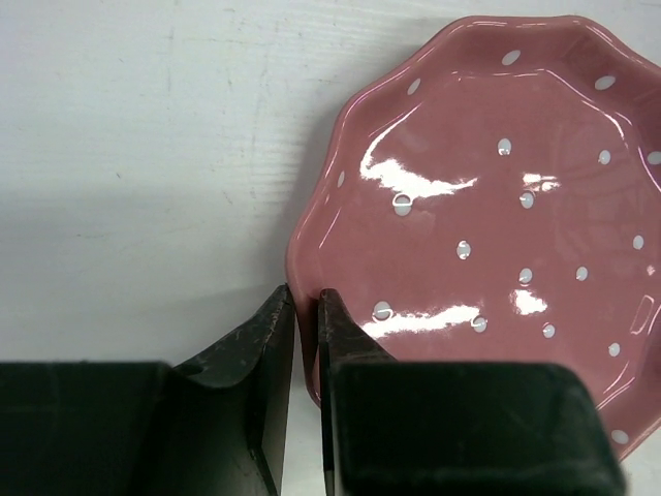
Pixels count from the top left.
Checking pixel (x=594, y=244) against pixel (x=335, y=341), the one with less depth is pixel (x=335, y=341).
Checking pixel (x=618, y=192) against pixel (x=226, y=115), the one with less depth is pixel (x=226, y=115).
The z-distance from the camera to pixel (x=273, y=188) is 0.152m.
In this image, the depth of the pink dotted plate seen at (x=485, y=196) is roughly 0.161m.
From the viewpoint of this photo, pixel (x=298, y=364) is 0.158m away.
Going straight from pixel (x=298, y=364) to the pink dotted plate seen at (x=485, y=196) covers 0.099m.
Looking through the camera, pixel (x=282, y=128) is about 0.151m away.
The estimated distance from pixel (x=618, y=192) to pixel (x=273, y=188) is 0.147m.
